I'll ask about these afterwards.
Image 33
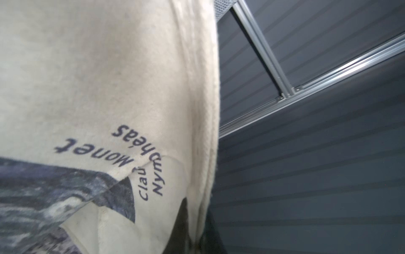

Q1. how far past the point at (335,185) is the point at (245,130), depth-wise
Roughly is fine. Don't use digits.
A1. thirty-three centimetres

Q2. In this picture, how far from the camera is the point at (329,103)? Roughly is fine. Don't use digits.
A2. forty-six centimetres

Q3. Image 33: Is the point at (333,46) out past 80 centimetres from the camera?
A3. no

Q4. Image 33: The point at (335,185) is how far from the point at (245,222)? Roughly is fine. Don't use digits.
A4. twenty-five centimetres

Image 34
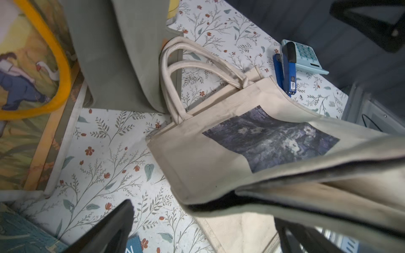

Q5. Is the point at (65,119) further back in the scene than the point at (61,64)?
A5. yes

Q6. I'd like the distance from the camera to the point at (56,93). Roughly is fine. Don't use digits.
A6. twenty-six centimetres

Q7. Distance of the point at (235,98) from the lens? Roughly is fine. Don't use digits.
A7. thirty-three centimetres

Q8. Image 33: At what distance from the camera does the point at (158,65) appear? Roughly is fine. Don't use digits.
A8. six centimetres

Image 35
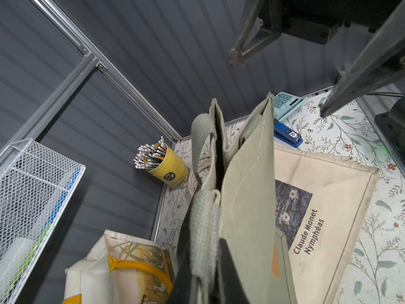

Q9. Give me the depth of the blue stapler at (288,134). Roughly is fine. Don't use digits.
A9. fifty-two centimetres

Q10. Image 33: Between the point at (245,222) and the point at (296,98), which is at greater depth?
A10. the point at (296,98)

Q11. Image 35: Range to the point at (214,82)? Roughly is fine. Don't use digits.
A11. sixty-five centimetres

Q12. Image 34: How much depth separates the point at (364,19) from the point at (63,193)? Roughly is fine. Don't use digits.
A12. twelve centimetres

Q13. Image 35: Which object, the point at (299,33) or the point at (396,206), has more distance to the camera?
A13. the point at (396,206)

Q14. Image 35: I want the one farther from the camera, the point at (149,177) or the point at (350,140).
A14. the point at (149,177)

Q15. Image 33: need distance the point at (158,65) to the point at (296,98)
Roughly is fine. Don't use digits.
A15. sixty-three centimetres

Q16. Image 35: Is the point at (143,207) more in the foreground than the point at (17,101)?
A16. no

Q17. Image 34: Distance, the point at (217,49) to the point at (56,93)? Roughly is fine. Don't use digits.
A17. thirty-nine centimetres

